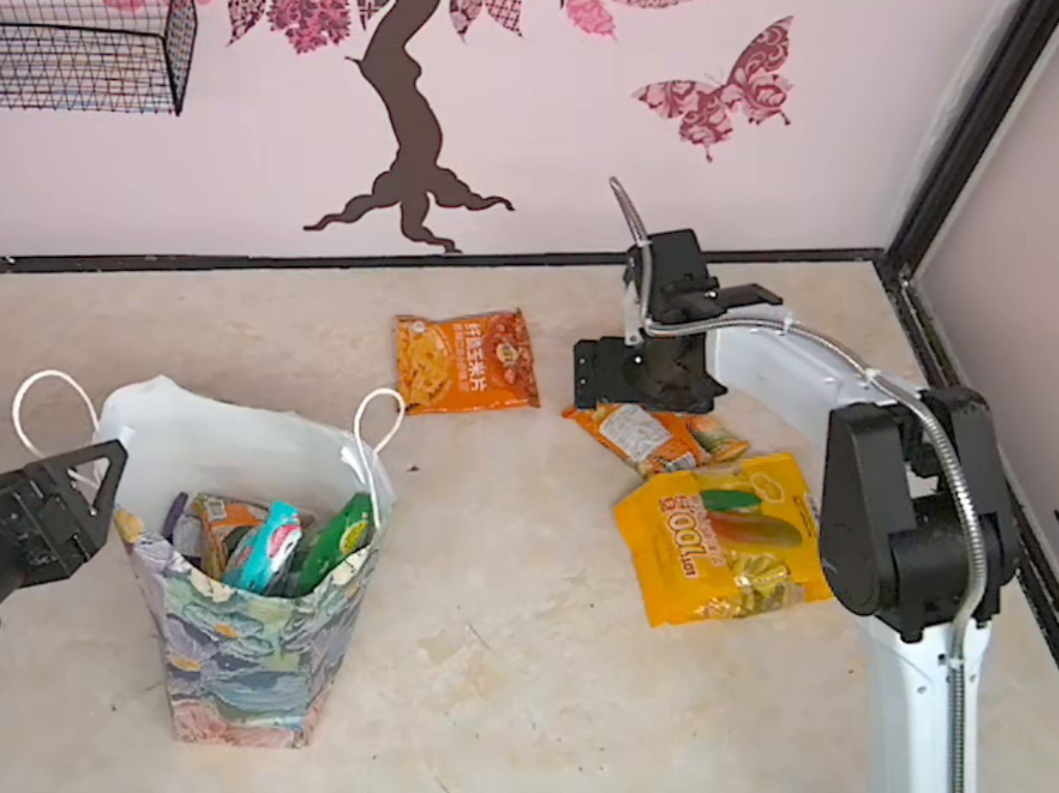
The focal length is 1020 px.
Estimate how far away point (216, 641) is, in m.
0.72
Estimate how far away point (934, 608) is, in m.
0.62
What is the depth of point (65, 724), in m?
0.89
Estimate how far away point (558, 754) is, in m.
0.87
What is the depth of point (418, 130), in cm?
115.0
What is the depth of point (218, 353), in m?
1.15
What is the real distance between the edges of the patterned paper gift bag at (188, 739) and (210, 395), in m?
0.29
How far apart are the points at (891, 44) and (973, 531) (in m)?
0.75
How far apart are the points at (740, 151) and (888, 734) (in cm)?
72.8
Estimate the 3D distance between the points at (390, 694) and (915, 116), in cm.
87.3
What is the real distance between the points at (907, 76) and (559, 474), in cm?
59.3
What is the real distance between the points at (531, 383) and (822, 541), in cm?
48.2
